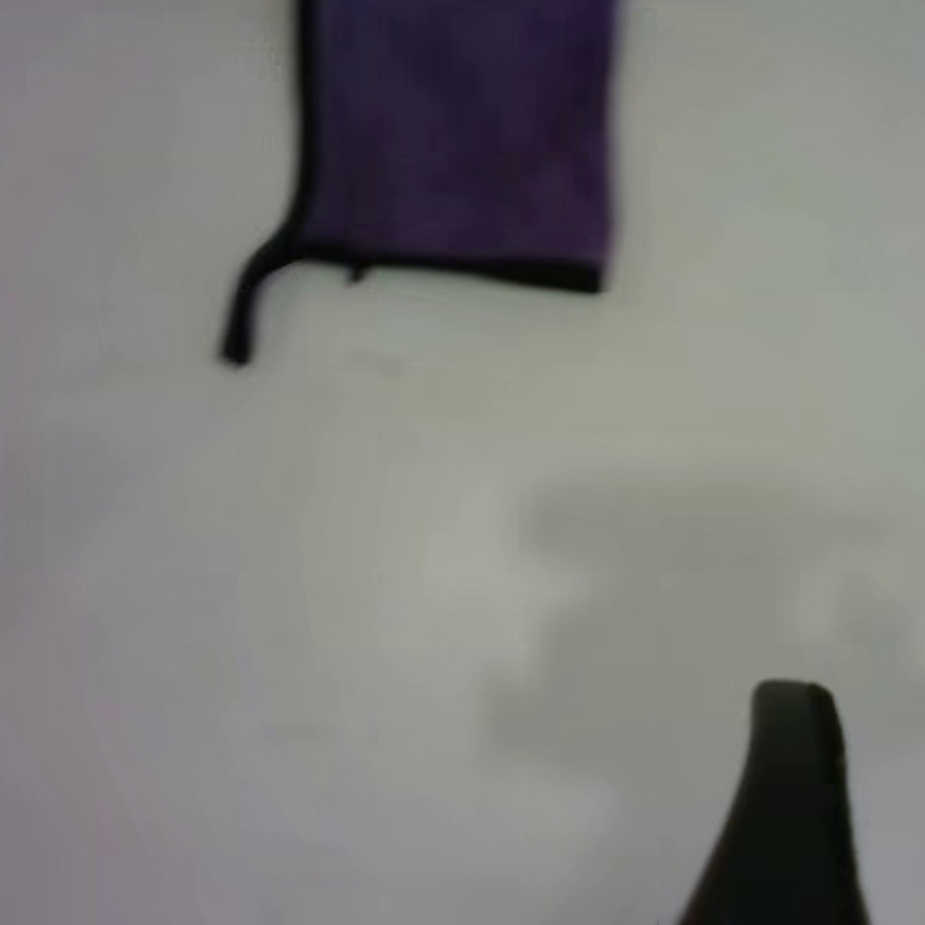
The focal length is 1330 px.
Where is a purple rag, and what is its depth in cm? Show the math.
Pixel: (455, 34)
Endpoints: (301, 131), (609, 184)
Apparent size = sqrt((609 - 301)^2 + (184 - 131)^2) = 313 px
Physical size ≈ 10.5 cm
Distance = focal length * physical size / apparent size = 1330 * 10.5 / 313 = 44.6 cm
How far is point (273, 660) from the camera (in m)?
0.439
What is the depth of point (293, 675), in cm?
44.0
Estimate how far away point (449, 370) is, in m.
0.457
